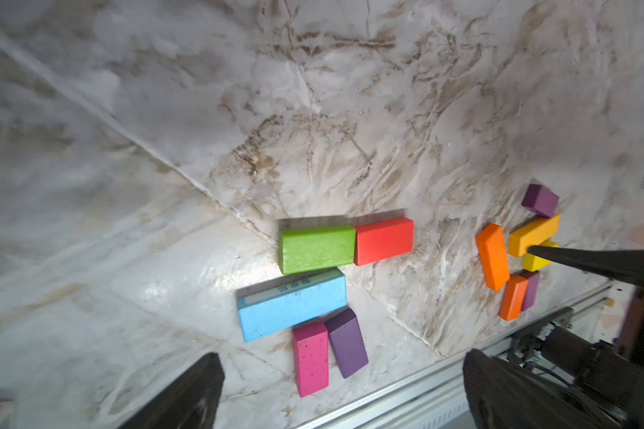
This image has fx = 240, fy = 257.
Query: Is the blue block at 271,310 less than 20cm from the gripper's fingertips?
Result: Yes.
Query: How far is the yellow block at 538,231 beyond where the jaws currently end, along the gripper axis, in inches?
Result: 9.1in.
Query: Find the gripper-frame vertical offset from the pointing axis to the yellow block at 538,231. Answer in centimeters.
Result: Down: 6.9cm.
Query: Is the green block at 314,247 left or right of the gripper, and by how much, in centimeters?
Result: Left: 2.1cm.
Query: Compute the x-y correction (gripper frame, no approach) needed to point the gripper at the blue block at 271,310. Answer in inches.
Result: Left: 2.1in; down: 1.9in.
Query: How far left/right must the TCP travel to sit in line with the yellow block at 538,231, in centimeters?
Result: Right: 26.9cm.
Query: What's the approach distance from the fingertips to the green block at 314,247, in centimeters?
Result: 9.6cm.
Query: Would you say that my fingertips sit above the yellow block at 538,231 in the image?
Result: No.
